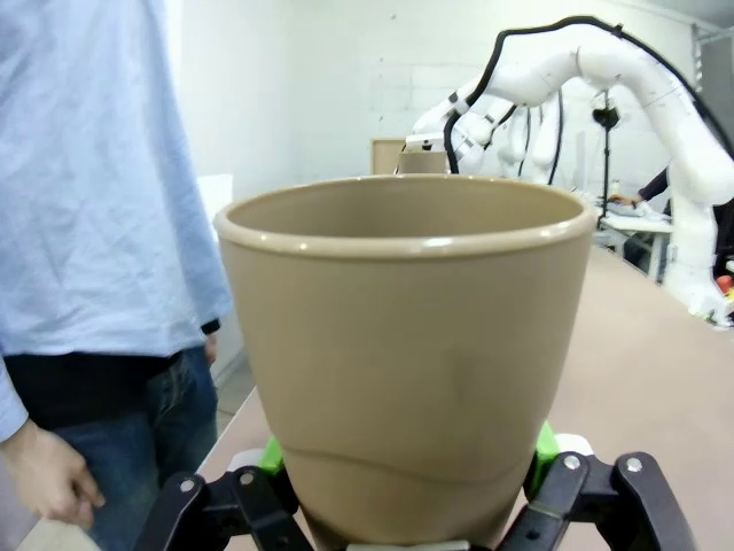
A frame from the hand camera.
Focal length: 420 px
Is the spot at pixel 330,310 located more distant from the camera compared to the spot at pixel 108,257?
No.
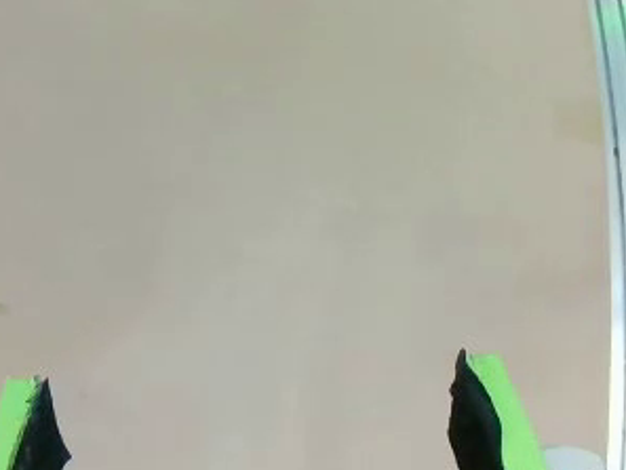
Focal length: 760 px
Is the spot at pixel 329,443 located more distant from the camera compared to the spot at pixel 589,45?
No.
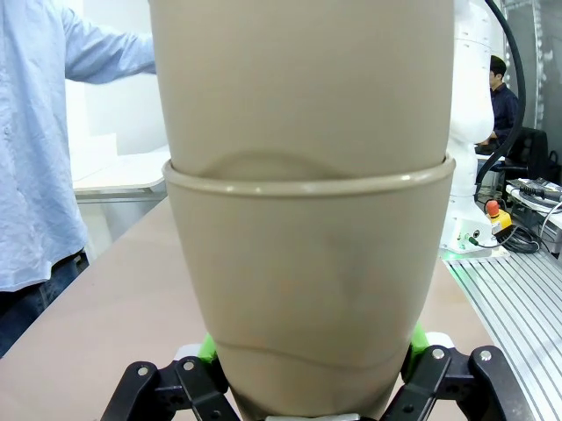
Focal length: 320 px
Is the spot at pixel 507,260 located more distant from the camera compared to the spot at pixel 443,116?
Yes.
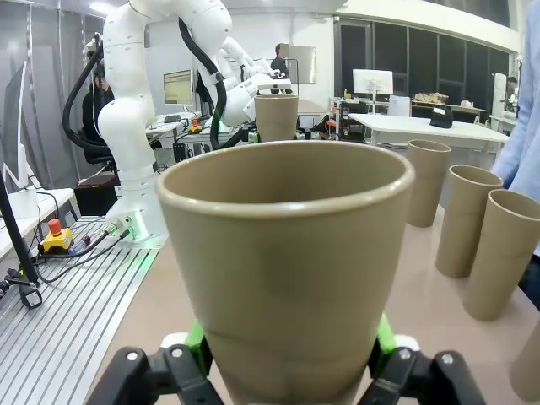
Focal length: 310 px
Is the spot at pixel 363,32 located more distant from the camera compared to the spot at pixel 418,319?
Yes.
